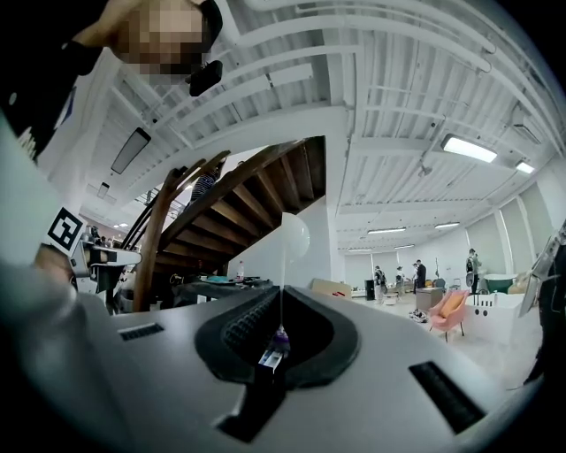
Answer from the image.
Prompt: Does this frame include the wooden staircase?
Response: Yes.

